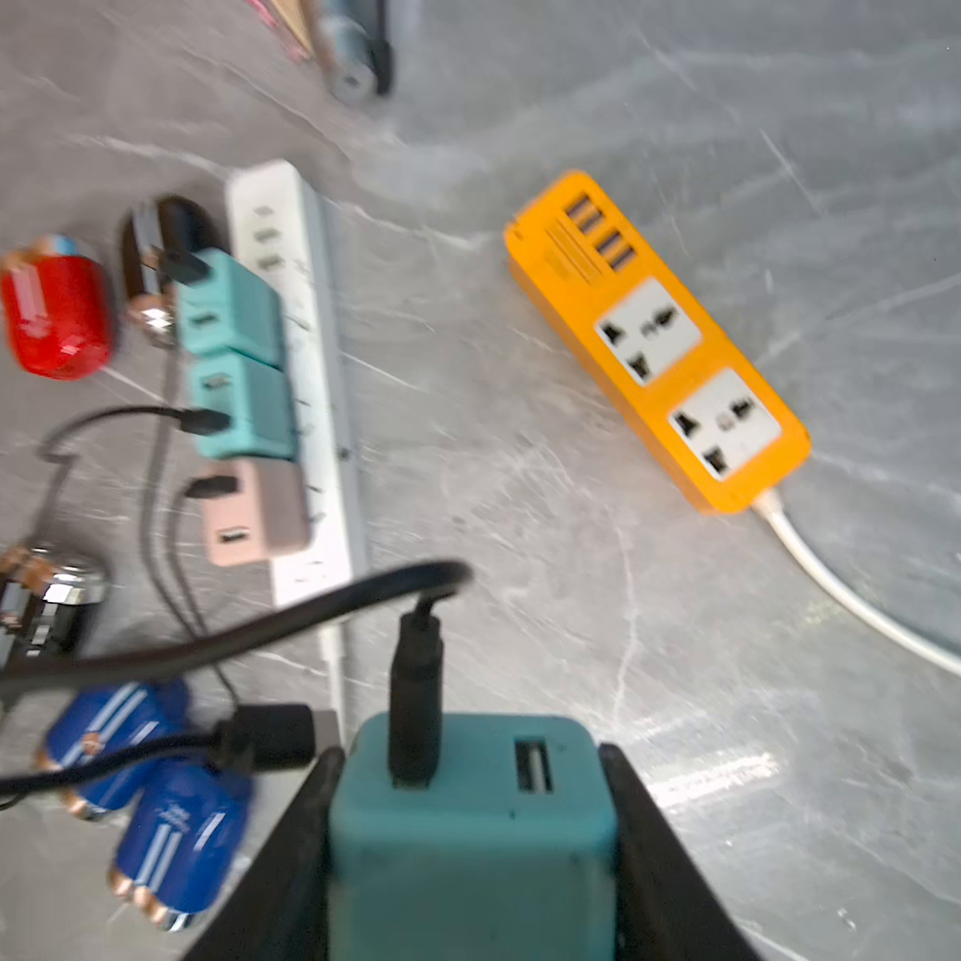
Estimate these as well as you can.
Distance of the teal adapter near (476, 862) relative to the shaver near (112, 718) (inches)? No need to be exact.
Approximately 11 inches.
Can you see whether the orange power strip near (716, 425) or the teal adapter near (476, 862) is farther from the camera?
The orange power strip is the more distant one.
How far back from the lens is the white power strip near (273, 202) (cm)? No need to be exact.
The white power strip near (273, 202) sits about 28 centimeters away.
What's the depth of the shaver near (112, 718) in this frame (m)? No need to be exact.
It's roughly 0.27 meters from the lens.
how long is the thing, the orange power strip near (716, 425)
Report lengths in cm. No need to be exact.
Approximately 16 centimeters.
